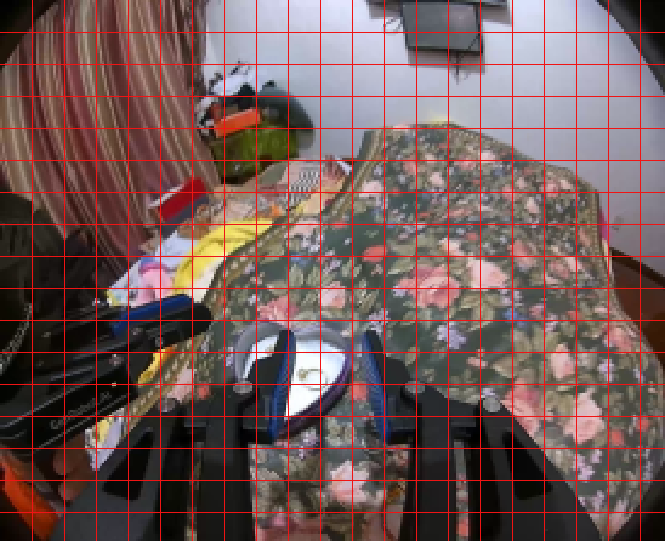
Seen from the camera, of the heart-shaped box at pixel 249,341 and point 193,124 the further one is point 193,124.
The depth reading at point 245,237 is 19.2 inches.
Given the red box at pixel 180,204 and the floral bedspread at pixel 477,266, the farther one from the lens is the red box.
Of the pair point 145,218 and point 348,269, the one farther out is point 145,218.
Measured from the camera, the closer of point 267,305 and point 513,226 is point 267,305.
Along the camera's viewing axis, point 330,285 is 11.4 inches out.
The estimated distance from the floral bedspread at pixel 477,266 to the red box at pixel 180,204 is 45.3 inches.
